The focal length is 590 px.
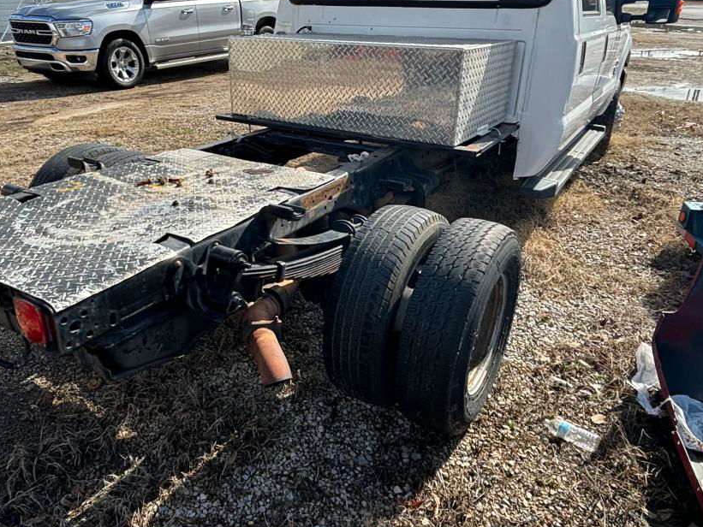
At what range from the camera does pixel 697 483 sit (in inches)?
85.3

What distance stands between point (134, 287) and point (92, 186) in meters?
1.06

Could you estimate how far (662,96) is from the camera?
10.2 m

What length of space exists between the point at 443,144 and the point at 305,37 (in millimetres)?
1331

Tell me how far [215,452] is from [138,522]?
0.42 meters

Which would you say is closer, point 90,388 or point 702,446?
point 702,446

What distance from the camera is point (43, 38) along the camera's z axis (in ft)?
30.7

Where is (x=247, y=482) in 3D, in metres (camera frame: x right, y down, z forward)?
(-0.42, 0.87, 2.33)

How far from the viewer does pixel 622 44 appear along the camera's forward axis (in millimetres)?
6272

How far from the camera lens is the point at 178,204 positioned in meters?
2.53

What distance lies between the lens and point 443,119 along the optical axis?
10.3ft

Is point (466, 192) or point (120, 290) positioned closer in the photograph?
point (120, 290)

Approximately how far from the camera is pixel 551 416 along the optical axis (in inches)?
109

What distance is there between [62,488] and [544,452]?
197 cm

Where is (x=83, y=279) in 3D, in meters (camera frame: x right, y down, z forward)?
(-0.86, 0.05, 1.86)

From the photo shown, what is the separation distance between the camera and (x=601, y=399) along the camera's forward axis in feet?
9.46

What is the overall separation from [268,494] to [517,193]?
384 centimetres

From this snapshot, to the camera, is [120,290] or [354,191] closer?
[120,290]

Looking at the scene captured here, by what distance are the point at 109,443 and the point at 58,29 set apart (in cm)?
884

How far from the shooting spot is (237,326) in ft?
10.7

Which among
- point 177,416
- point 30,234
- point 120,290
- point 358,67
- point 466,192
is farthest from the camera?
point 466,192

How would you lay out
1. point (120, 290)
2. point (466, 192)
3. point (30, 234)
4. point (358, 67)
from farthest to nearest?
1. point (466, 192)
2. point (358, 67)
3. point (30, 234)
4. point (120, 290)

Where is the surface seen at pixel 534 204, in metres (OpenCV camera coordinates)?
(1.59, -0.51, 5.21)
